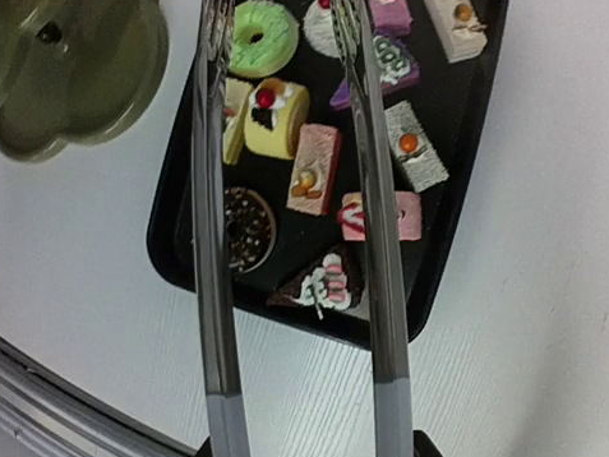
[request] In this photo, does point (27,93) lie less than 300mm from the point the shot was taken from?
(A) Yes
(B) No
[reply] (B) No
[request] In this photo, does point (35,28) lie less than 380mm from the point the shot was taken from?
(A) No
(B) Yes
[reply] (B) Yes
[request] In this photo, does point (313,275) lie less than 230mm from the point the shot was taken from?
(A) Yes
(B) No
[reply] (B) No
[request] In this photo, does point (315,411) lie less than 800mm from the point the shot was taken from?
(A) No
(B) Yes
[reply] (B) Yes
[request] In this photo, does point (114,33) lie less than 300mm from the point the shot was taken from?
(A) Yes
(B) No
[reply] (B) No
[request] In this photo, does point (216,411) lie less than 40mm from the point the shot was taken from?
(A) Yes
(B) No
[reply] (B) No
